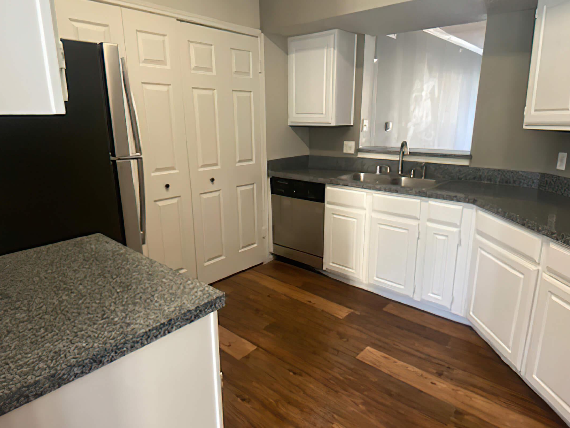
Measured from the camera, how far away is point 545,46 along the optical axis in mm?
1959

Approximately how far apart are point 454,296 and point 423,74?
2632mm

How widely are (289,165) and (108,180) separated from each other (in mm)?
2179

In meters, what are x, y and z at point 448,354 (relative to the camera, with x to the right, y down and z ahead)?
(0.98, 0.83, 2.19)

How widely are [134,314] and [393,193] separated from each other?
2.10 m

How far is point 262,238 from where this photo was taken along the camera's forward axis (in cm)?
354

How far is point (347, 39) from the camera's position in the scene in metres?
3.08

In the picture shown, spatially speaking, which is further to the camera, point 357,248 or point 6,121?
point 357,248

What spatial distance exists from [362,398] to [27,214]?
65.8 inches

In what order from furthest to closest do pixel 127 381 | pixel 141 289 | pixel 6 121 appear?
pixel 6 121 > pixel 141 289 > pixel 127 381

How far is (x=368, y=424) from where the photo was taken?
5.60 feet

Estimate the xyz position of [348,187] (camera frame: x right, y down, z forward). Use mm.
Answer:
(491, -202, 2874)

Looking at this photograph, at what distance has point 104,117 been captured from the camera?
1.59 m

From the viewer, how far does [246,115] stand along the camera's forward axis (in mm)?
3149

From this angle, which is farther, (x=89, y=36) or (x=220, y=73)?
(x=220, y=73)

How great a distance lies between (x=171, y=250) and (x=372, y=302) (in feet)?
5.11

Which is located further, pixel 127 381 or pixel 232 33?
pixel 232 33

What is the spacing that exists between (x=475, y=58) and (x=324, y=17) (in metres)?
2.81

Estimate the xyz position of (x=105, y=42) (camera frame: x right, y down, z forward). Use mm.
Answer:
(-1062, -1017, 2247)

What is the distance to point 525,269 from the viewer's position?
5.91 feet

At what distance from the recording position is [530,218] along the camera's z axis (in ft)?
5.88

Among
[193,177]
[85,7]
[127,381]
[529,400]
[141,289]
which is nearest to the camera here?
[127,381]

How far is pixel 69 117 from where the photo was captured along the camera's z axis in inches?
58.3
